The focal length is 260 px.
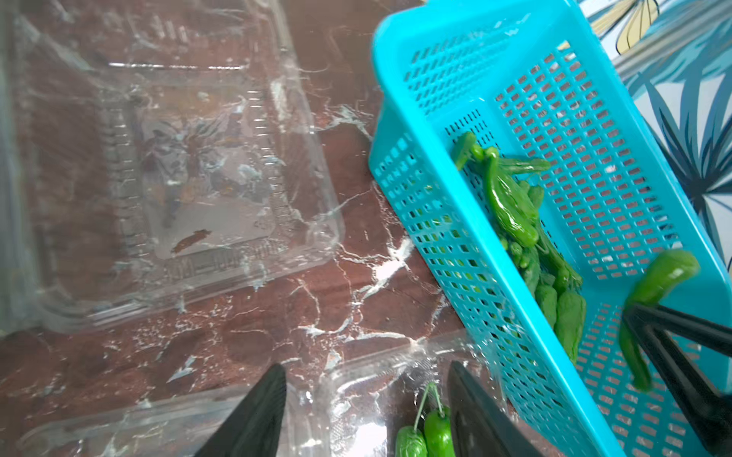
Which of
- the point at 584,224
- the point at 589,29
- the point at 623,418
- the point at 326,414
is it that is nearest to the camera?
the point at 326,414

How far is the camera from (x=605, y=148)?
0.272 metres

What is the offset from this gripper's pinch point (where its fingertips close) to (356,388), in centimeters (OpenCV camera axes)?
(-0.7, 6.3, 9.8)

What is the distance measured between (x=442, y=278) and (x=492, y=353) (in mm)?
73

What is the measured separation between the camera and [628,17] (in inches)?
17.17

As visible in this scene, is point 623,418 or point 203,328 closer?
point 203,328

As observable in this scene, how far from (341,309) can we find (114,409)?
0.138m

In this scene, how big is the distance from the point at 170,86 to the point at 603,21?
646mm

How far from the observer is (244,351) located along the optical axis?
0.556ft

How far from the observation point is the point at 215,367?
0.530ft

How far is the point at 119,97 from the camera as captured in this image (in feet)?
0.563

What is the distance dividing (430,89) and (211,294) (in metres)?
0.223

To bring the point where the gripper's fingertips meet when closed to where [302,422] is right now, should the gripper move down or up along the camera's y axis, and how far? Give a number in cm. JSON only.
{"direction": "down", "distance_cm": 7.4}

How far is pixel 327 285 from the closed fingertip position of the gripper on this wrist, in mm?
109

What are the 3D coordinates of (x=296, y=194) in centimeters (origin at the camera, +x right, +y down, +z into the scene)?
(-5.5, -2.4, 20.6)

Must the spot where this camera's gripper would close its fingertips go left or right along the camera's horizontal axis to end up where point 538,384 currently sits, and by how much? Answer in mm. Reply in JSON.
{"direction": "right", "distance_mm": 121}

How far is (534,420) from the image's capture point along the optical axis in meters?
0.217

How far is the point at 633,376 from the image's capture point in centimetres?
23.7

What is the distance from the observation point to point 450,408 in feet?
0.298

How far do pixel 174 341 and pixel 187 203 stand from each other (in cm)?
8.2

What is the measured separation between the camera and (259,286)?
181 mm

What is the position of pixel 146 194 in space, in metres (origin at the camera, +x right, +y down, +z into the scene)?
(-0.142, -0.020, 0.166)

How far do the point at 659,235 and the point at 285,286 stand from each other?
0.381 meters

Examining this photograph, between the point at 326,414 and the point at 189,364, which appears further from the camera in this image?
the point at 326,414

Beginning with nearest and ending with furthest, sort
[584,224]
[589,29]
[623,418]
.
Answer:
[623,418] → [589,29] → [584,224]

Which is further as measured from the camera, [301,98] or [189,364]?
[301,98]

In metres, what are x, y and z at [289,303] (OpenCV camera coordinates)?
(-0.055, 0.052, 0.187)
